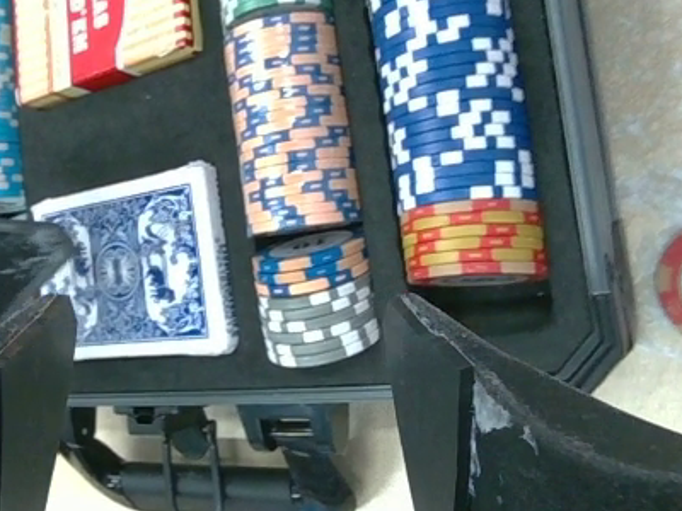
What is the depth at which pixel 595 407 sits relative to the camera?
9.5cm

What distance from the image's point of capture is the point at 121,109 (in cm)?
27.7

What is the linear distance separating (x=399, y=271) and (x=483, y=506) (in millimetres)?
135

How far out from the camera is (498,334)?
0.724 ft

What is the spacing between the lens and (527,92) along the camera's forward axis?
0.214 m

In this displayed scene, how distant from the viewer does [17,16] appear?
0.292m

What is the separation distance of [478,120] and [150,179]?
0.396ft

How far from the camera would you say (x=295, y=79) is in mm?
227

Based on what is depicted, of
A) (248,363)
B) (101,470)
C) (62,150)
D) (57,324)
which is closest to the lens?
(57,324)

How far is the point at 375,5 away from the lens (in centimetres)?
21.8

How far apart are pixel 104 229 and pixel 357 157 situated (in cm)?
10.4

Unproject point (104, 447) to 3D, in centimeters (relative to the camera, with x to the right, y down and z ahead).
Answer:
(-10.6, 8.6, 32.4)

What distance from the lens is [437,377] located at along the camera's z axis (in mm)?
117

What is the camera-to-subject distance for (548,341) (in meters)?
0.214

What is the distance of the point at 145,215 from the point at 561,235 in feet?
0.464

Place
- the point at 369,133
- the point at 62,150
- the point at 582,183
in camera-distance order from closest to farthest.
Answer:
the point at 582,183 < the point at 369,133 < the point at 62,150

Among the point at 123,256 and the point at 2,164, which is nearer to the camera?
the point at 123,256

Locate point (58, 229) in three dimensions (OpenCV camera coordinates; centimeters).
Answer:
(-9.5, -0.9, 23.9)

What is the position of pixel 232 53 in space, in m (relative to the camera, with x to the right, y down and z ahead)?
(-0.035, -0.065, 0.236)

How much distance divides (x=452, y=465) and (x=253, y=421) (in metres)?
0.157

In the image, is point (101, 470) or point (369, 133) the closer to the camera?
point (369, 133)

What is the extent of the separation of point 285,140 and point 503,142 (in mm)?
64
